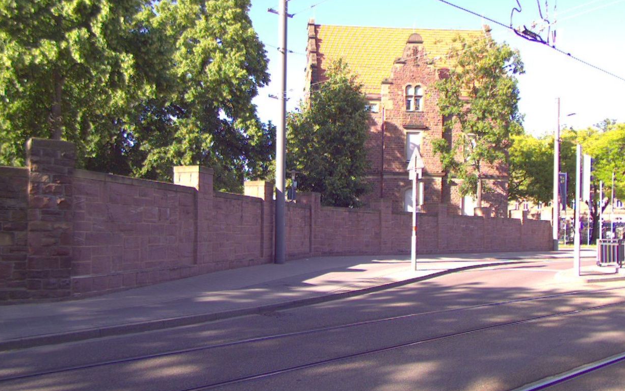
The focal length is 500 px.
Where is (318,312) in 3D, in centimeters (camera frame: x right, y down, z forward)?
(11, 198, 876)

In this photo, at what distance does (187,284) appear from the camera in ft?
35.2

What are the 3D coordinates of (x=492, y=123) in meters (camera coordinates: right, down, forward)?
(15.84, -6.09, 45.83)

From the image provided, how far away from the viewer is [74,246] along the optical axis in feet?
29.4

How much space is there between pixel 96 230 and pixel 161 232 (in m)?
2.12

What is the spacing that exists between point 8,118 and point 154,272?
12.2 metres

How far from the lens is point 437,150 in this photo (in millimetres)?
40417

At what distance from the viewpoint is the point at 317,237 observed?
71.2 feet

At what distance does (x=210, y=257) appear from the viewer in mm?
13561

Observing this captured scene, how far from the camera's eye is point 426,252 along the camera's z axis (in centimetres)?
2504

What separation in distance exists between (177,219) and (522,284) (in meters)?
9.14

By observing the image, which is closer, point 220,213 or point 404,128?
point 220,213

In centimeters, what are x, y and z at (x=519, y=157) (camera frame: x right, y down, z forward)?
(2479, -432, 6226)

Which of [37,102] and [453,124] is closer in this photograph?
[37,102]

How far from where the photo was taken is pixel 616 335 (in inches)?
288

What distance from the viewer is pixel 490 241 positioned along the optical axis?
3204 cm

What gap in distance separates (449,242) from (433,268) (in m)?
12.4

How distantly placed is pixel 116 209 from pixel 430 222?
20420 mm

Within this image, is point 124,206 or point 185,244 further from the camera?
point 185,244

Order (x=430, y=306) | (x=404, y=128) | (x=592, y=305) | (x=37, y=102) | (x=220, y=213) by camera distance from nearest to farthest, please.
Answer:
1. (x=430, y=306)
2. (x=592, y=305)
3. (x=220, y=213)
4. (x=37, y=102)
5. (x=404, y=128)

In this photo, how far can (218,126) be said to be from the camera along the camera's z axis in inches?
1348

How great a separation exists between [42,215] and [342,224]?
51.1 feet

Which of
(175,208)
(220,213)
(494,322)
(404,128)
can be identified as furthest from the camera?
(404,128)
